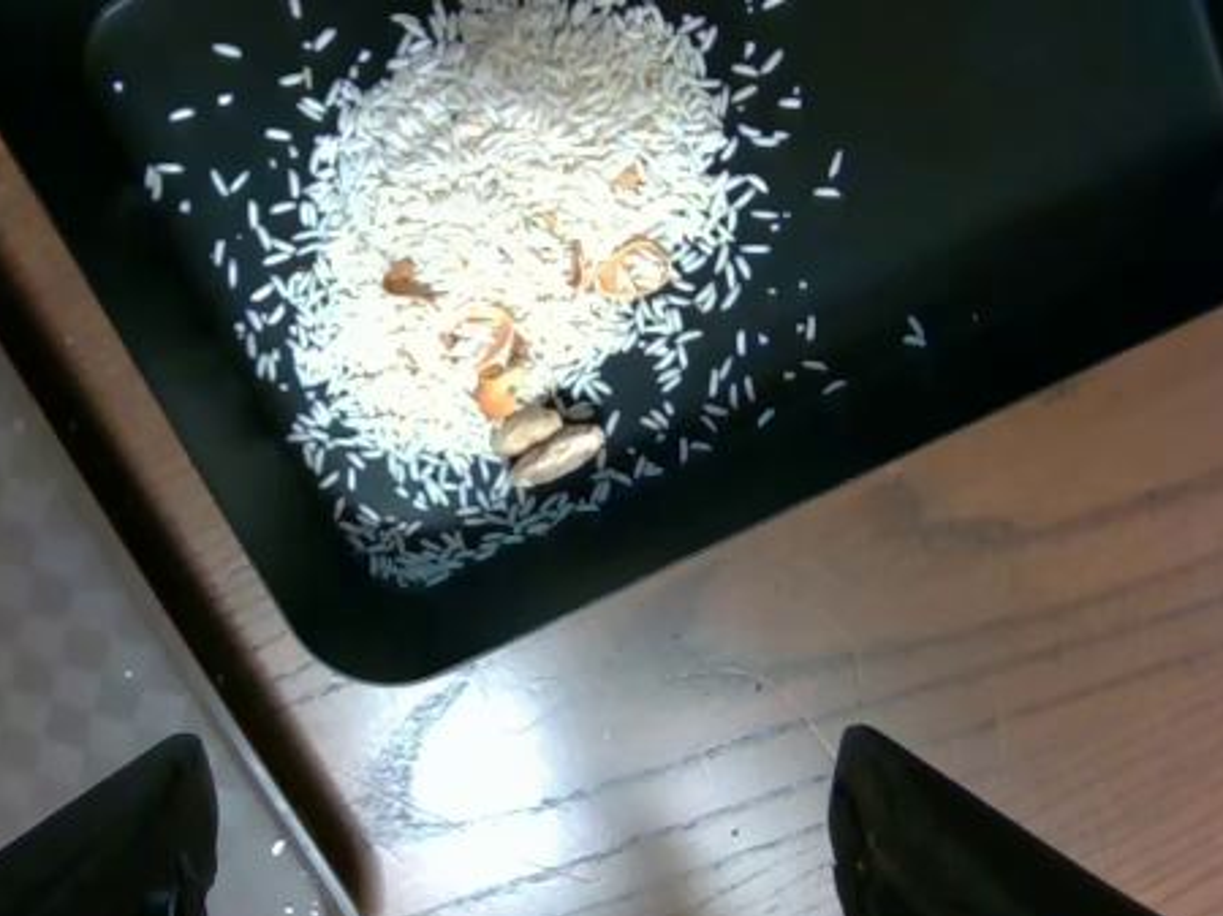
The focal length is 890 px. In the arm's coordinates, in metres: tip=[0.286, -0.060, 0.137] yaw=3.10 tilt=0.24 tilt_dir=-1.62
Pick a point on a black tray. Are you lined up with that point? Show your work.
Black tray: pixel (1115, 150)
Going straight down, the gripper lands at: (506, 512)
Offset right in the image ≈ 0.150 m
Offset up in the image ≈ 0.094 m
Image right, in the arm's axes = (cos(yaw), sin(yaw)) = (cos(3.10), sin(3.10)) = (-0.999, 0.042)
Image up, in the arm's axes = (-sin(yaw), cos(yaw)) = (-0.042, -0.999)
Move = offset right · image right + offset up · image up = 0.150 · (-0.999, 0.042) + 0.094 · (-0.042, -0.999) = (-0.154, -0.088) m
Goal = tip + move = (0.286, -0.060) + (-0.154, -0.088) = (0.132, -0.148) m
Length of the move = √((-0.154)² + (-0.088)²) = 0.177 m
Lined up (within 0.02 m)? 0.177 ≥ 0.02, so no
